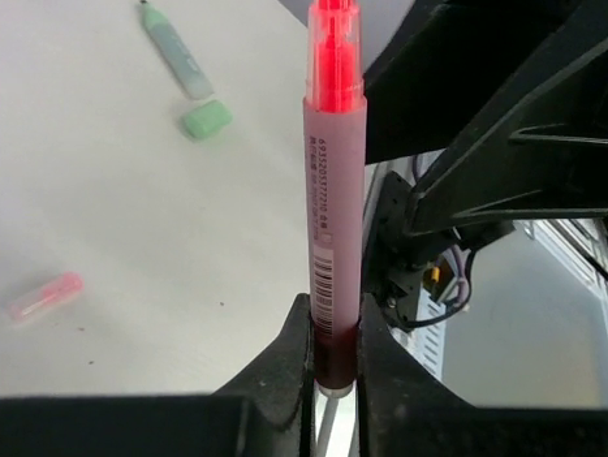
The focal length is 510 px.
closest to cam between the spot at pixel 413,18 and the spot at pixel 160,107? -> The spot at pixel 413,18 is closer to the camera.
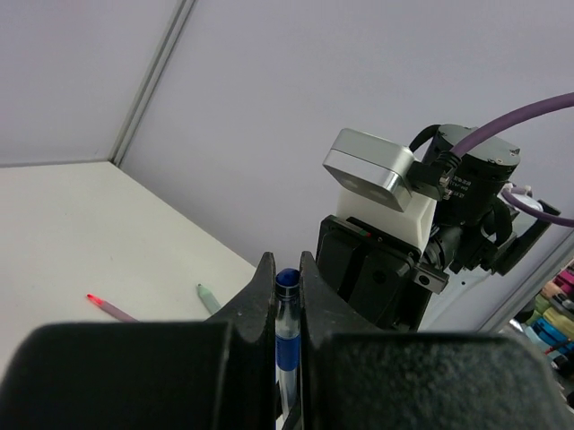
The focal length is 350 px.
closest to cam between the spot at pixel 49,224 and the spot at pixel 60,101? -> The spot at pixel 49,224 is closer to the camera.
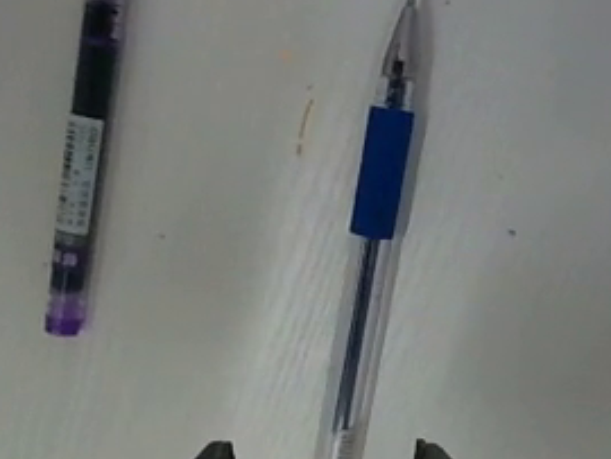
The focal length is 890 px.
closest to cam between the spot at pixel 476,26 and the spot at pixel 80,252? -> The spot at pixel 476,26 is closer to the camera.
